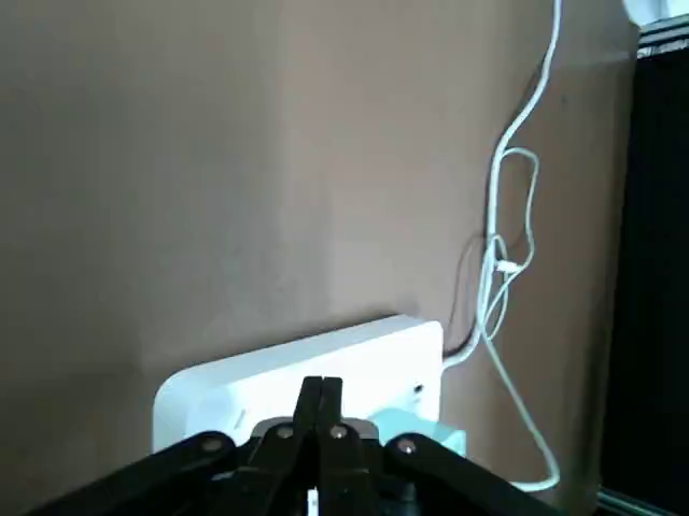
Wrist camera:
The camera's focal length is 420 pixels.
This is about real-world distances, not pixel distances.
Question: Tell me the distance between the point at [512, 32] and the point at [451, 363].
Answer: Looks like 33.1 centimeters.

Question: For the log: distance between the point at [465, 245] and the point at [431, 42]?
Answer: roughly 16.5 centimeters

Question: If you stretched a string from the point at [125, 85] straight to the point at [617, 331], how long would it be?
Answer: I get 117.3 centimeters.

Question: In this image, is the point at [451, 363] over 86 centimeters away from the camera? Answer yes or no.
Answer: no

